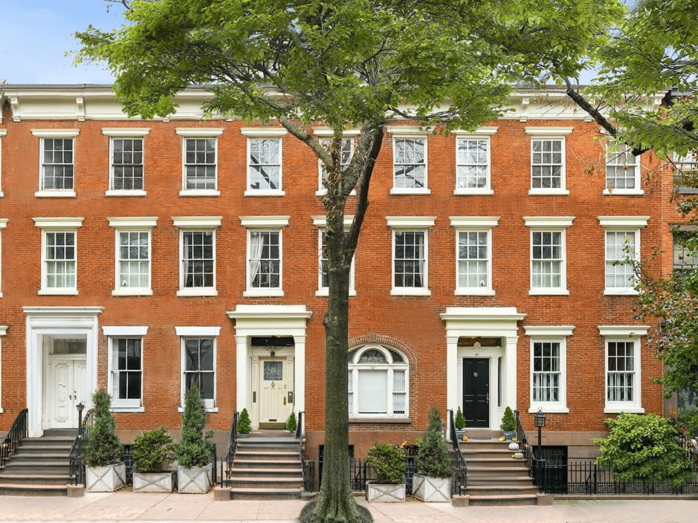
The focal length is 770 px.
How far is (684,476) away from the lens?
19.9 meters

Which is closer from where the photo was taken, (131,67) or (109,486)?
(131,67)

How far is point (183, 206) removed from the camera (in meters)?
22.7

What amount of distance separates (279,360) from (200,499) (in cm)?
532

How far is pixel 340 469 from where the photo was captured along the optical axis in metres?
15.8

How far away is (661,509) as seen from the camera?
18.5 meters

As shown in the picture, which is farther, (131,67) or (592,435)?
(592,435)

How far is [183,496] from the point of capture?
18975 millimetres

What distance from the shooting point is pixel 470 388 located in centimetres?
2288

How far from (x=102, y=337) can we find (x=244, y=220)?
17.6 ft

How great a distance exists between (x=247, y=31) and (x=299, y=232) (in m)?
9.52

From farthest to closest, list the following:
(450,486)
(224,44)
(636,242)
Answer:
(636,242) → (450,486) → (224,44)

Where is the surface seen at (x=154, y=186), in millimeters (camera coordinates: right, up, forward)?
(-5737, 2231, 22721)

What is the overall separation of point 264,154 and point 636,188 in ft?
36.5

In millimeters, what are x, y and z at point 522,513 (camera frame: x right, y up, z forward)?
(4051, -5903, 17994)

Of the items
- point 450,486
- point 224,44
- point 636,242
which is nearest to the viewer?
point 224,44

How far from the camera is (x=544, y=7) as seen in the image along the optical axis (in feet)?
46.8

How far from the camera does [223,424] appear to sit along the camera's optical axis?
22.3 m

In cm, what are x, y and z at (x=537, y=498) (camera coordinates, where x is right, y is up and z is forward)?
(468, -589, 1907)

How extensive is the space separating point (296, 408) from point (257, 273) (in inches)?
161

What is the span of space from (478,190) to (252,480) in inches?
409

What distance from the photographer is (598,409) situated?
881 inches

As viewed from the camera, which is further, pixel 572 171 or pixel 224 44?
pixel 572 171
